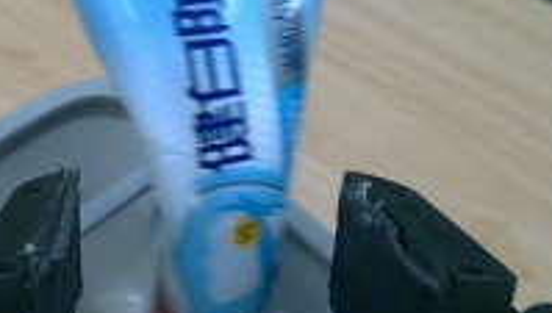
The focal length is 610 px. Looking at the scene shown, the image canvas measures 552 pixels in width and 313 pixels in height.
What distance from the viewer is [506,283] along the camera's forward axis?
0.077 m

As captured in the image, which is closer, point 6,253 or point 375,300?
point 6,253

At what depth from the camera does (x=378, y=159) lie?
0.973 feet

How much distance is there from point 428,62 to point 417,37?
0.065ft

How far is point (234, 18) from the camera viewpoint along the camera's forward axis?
97mm

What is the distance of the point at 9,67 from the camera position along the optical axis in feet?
0.998

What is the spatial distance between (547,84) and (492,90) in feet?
0.096

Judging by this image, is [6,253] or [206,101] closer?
[6,253]

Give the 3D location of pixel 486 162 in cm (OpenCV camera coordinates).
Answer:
(9.5, 0.3, 30.4)

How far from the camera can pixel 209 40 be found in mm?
95

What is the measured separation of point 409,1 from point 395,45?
41 millimetres

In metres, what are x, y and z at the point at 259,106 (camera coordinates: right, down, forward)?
(-0.003, -0.008, 0.099)

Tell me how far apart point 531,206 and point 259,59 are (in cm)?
22.6

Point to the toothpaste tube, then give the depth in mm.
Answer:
(217, 145), 97 mm

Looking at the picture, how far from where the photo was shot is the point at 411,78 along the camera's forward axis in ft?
1.096

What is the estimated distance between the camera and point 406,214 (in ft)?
0.305

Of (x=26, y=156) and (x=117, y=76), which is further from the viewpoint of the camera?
(x=26, y=156)

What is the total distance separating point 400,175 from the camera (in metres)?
0.292
